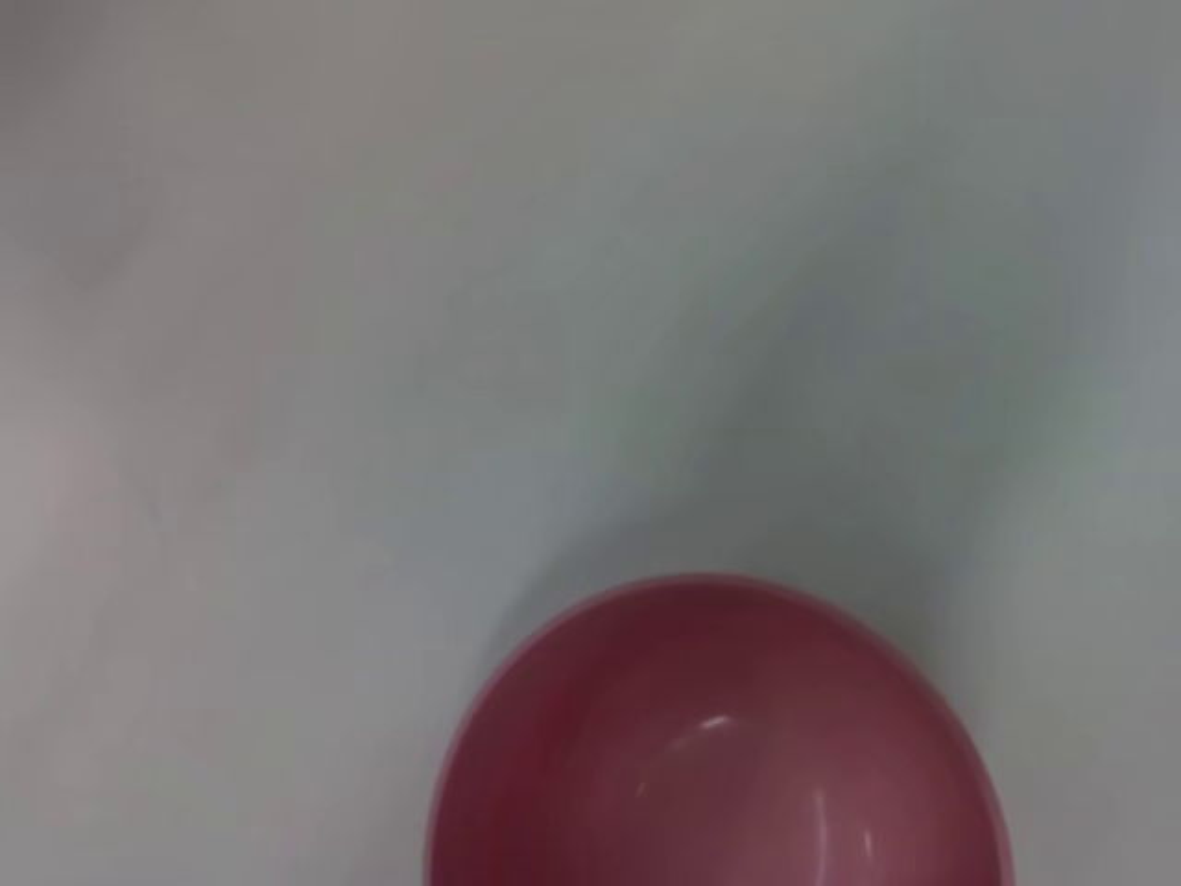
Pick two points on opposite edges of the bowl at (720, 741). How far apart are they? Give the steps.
True size ≈ 13.3 cm
Edges: (464, 730), (966, 730)
Apparent size = 966 − 464 = 502 px
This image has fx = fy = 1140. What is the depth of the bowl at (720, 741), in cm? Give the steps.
Distance = focal length × true size / apparent size = 1140 × 13.3 / 502 = 30.2 cm
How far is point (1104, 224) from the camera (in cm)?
35.1
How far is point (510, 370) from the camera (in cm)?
38.4
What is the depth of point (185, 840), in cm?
38.0
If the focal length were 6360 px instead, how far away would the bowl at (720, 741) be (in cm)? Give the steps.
Distance = focal length × true size / apparent size = 6360 × 13.3 / 502 = 168.5 cm
